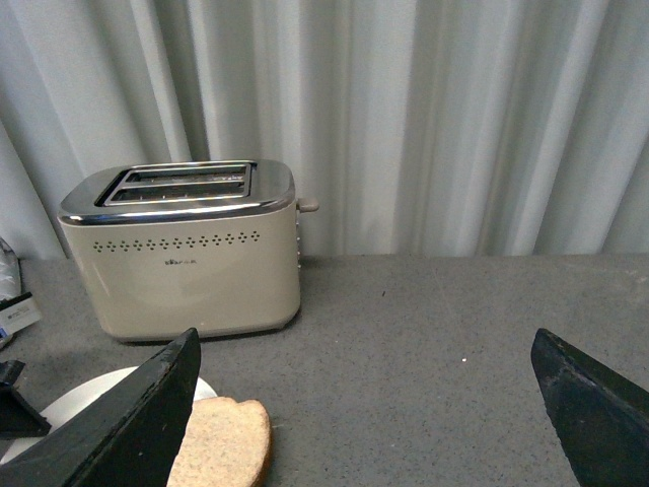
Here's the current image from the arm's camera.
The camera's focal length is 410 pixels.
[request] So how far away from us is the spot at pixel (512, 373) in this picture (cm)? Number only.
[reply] 45.3
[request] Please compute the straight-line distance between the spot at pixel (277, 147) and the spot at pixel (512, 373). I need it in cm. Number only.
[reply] 45.3
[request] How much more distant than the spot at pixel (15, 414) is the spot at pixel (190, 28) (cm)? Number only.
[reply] 16.0
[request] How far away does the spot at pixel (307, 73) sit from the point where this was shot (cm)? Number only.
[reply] 54.5
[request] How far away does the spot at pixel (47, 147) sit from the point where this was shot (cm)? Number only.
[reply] 61.8
